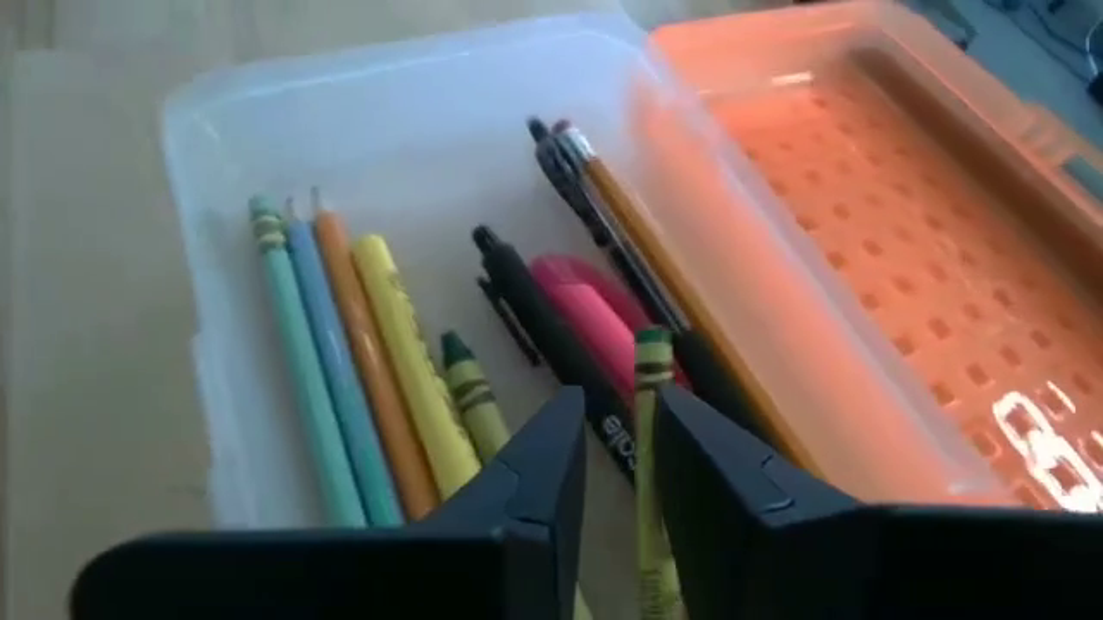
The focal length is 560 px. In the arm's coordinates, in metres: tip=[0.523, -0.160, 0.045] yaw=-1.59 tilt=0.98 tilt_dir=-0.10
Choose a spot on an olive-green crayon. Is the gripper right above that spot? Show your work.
Olive-green crayon: at (650, 388)
Spot straight below the gripper: (588, 470)
Gap right in the picture ≈ 0.004 m
Gap up in the picture ≈ 0.000 m
Picture right, in the arm's axes = (cos(yaw), sin(yaw)) = (cos(-1.59), sin(-1.59)) = (-0.019, -1.000)
Picture up, in the arm's axes = (-sin(yaw), cos(yaw)) = (1.000, -0.019)
Move = gap right * picture right + gap up * picture up = 0.004 * (-0.019, -1.000) + 0.000 * (1.000, -0.019) = (0.000, -0.004) m
Goal = tip + move = (0.523, -0.160) + (0.000, -0.004) = (0.523, -0.164) m
Length of the move = sqrt(0.000^2 + (-0.004)^2) = 0.004 m
Lined up (within 0.02 m)? 0.004 < 0.02, so yes
